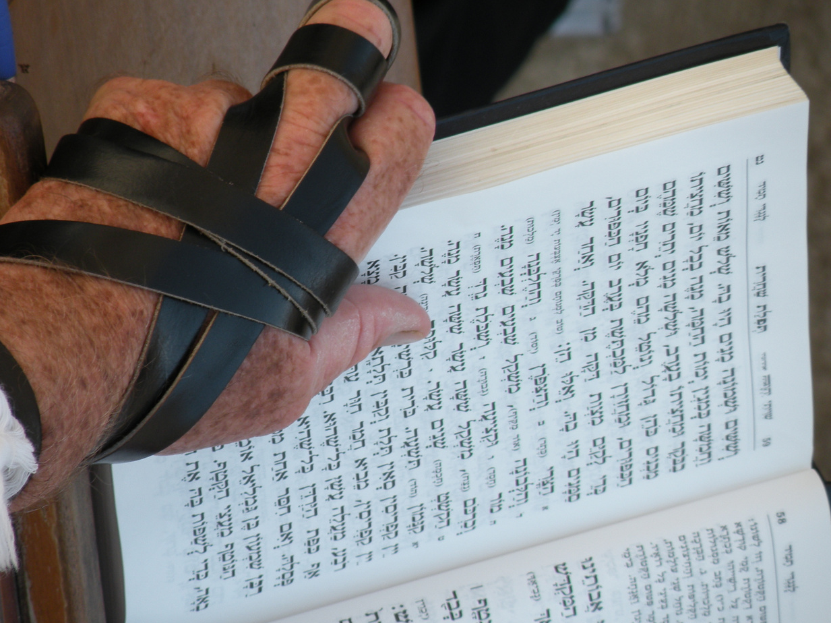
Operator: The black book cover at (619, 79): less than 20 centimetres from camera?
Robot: No.
